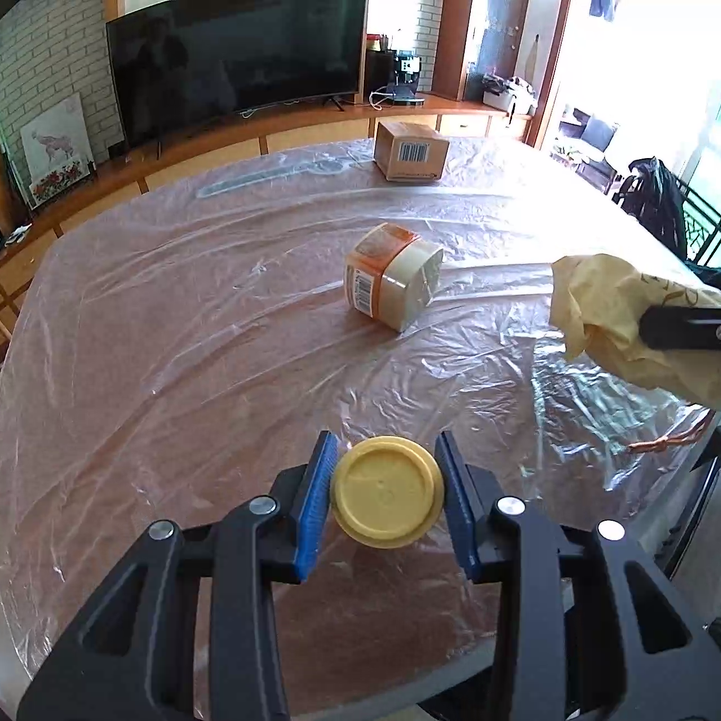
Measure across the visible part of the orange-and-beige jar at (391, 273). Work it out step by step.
Real size: about 5.1 cm
Edges: (369, 316), (413, 232)
Size in pixels = sqrt((413 - 369)^2 + (316 - 232)^2) = 95 px
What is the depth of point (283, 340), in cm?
17.8
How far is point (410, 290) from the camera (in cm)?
16.5
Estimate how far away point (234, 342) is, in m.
0.175
